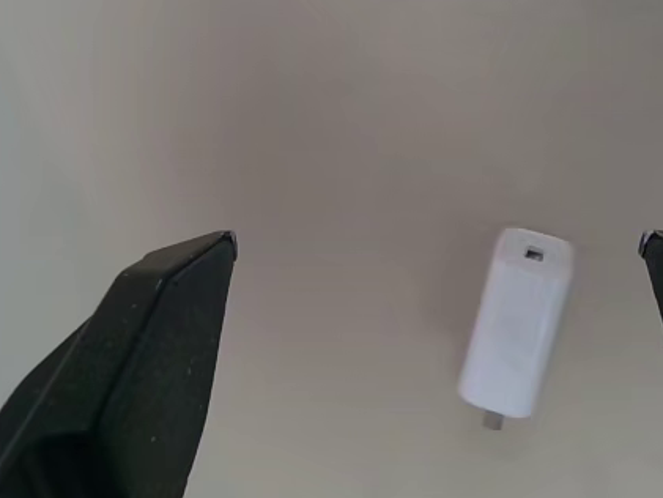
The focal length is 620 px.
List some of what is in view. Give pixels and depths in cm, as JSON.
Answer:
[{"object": "white charger", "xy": [514, 322], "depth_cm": 17.2}]

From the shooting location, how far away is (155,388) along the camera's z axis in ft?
0.233

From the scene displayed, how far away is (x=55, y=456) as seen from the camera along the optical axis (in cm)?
6.1

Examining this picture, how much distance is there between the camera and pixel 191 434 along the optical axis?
0.083 meters

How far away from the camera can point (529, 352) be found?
169 millimetres

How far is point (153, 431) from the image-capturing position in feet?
0.232

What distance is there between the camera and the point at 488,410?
0.189 meters

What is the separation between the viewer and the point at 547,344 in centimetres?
16.8

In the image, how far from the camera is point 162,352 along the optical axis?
0.073 meters
